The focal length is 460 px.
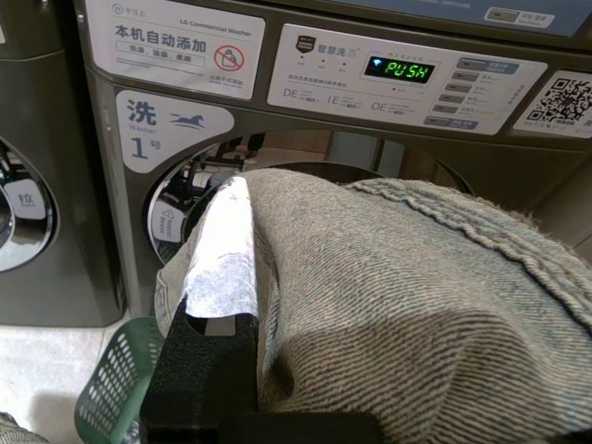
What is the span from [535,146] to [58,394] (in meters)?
1.13

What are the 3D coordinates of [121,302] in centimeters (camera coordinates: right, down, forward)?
(-45.9, 21.1, 115.6)

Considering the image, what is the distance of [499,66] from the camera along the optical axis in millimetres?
505

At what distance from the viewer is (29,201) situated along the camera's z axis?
725mm

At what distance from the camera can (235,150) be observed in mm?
608

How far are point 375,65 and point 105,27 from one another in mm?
292

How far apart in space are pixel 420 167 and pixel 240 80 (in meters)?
0.28

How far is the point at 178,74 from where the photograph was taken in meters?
0.51

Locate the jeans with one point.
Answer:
(416, 308)

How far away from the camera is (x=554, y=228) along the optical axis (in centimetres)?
81.0

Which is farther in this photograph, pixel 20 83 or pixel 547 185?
pixel 547 185

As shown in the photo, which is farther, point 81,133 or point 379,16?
point 81,133

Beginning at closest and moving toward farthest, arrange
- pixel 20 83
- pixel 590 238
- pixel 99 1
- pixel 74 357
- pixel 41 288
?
pixel 99 1, pixel 20 83, pixel 590 238, pixel 41 288, pixel 74 357

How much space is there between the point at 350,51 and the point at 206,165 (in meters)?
0.26

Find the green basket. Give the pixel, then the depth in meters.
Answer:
[113, 385], 0.929 meters

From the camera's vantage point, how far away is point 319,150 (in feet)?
2.02

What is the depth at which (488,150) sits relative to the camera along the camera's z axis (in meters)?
0.61

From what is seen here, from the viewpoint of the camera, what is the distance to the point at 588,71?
0.53 m

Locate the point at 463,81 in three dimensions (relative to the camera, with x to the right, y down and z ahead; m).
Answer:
(0.179, -0.152, 0.517)
